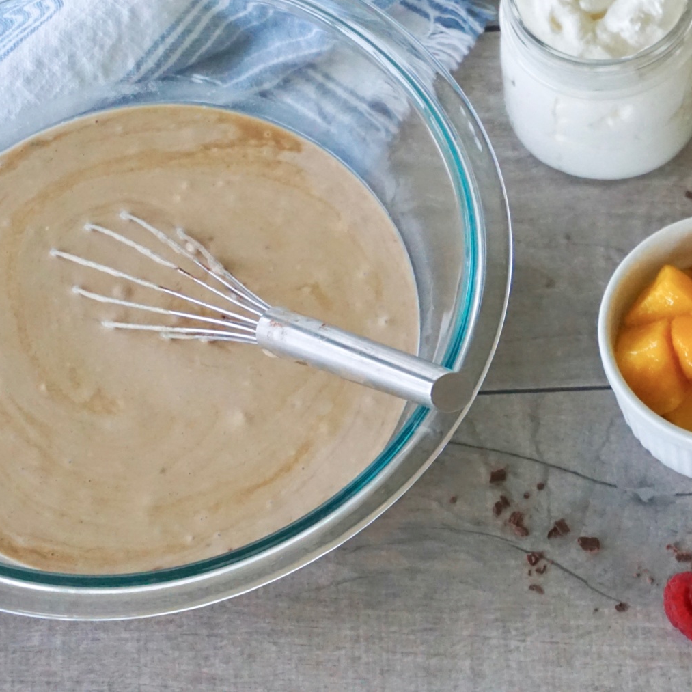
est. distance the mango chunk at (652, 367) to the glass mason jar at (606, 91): 0.092 m
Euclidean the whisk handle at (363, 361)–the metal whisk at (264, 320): 0.043 m
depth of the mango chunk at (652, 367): 0.656 m
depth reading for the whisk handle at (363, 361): 0.585 m
